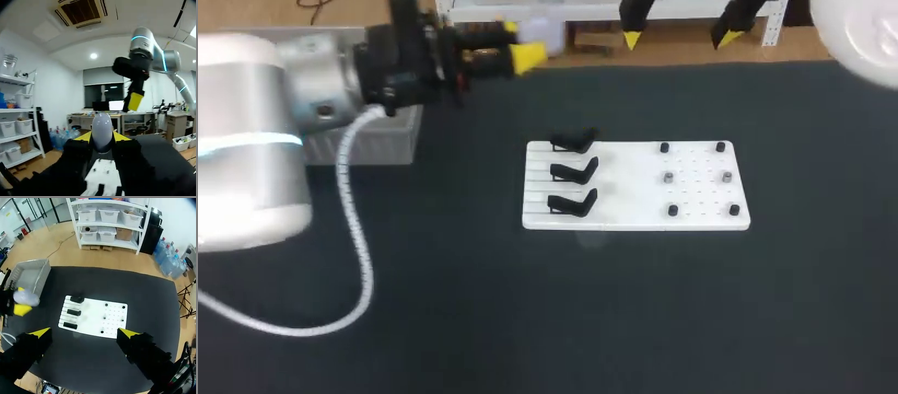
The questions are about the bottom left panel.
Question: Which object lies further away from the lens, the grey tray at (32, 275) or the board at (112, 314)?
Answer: The farther one is the grey tray.

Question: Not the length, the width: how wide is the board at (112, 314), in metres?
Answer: The board at (112, 314): about 0.158 m.

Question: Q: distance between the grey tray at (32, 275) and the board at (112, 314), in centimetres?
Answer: Looks like 56.8 cm.

